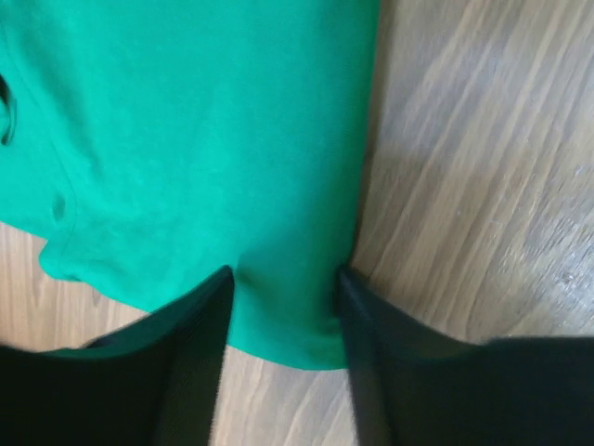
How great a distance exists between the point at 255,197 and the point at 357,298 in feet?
0.203

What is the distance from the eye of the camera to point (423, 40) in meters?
0.119

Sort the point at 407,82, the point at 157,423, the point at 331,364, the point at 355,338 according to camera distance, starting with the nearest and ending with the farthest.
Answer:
1. the point at 157,423
2. the point at 355,338
3. the point at 407,82
4. the point at 331,364

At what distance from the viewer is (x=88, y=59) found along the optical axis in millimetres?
171

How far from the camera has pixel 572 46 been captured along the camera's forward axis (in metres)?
0.102

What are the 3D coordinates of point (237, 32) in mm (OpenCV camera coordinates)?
(-23, -71, 133)

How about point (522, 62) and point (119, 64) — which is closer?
point (522, 62)

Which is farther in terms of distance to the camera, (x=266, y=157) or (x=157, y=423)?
(x=266, y=157)

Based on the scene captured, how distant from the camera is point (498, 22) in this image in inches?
4.28

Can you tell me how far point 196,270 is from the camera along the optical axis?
0.176 meters

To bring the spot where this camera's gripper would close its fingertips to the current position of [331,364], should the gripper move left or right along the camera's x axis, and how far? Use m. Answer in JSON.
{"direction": "right", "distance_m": 0.020}

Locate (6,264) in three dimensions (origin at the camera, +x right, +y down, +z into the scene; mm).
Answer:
(-253, 32, 309)

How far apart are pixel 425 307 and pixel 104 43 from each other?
7.11 inches

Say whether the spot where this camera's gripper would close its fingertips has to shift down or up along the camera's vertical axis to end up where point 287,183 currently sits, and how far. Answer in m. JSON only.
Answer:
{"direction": "up", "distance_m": 0.035}

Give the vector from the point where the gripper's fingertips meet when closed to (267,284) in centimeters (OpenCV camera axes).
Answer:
(-0.7, 0.5, 0.4)

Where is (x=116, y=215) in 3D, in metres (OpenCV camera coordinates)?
(-0.098, -0.007, 0.195)

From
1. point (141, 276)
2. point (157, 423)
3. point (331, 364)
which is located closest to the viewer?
point (157, 423)

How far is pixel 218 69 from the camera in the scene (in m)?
0.141

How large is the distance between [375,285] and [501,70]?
0.087 m

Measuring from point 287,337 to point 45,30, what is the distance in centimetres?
18.7

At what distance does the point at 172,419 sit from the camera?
0.253ft

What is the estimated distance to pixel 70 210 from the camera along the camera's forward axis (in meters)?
0.215

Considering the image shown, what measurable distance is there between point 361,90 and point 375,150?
2.3 centimetres

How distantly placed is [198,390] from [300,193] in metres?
0.074

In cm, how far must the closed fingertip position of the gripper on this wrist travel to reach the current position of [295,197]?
3.3

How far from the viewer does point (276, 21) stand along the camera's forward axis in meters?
0.124

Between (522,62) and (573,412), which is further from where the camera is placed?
(522,62)
